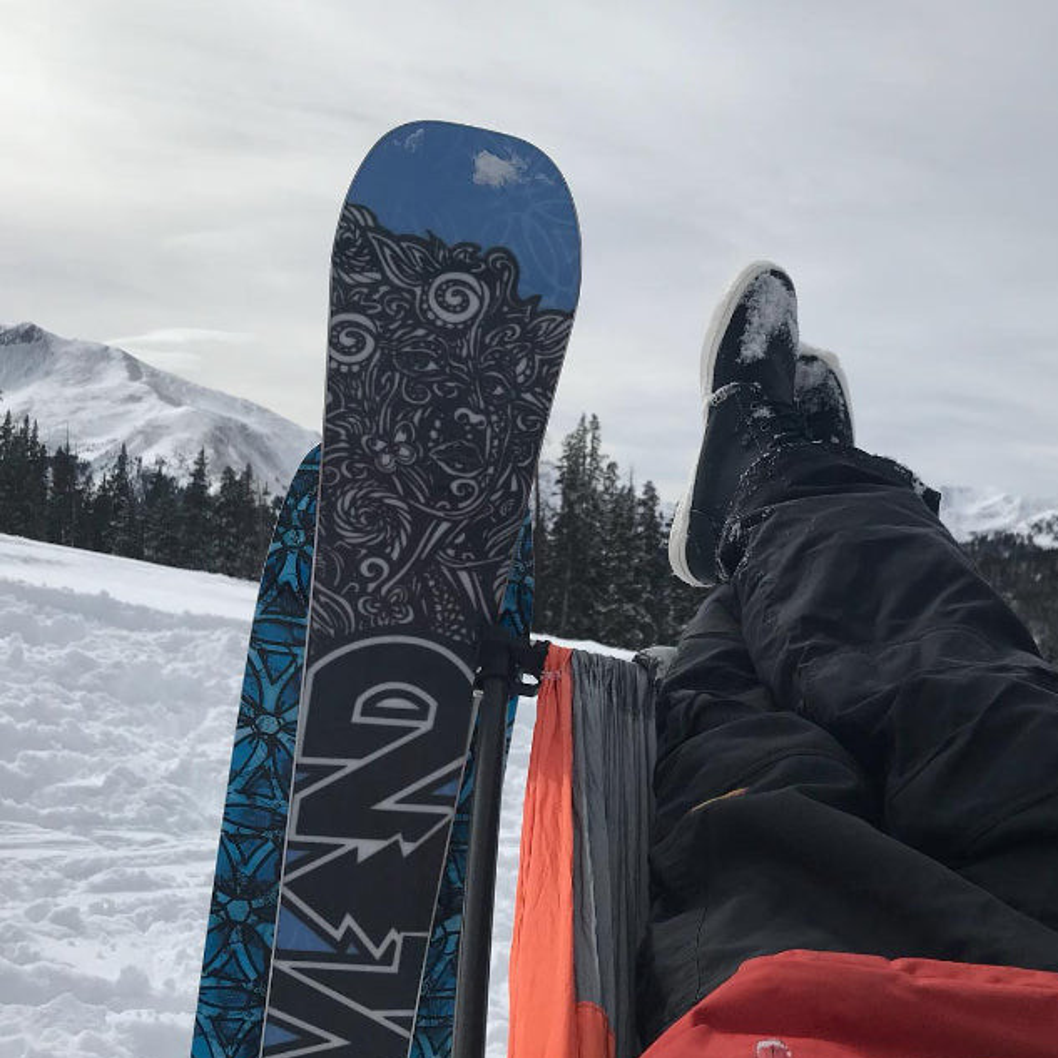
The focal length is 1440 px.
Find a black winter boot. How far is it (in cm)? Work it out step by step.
Position in the image: (739, 410)
Endpoints: (692, 584), (776, 269)
Size in pixels = √((776 − 692)² + (584 − 269)²) = 326 px
Actual size ≈ 28.1 cm
Depth = focal length × actual size ÷ size in pixels = 1440 × 28.1 ÷ 326 = 124.1 cm
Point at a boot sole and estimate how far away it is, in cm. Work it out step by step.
Position in the image: (706, 403)
Endpoints: (676, 574), (752, 263)
Size in pixels = √((752 − 676)² + (574 − 263)²) = 320 px
Actual size ≈ 29.4 cm
Depth = focal length × actual size ÷ size in pixels = 1440 × 29.4 ÷ 320 = 132.3 cm
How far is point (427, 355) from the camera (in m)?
0.785
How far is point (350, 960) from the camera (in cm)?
78.3
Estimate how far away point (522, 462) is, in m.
0.785
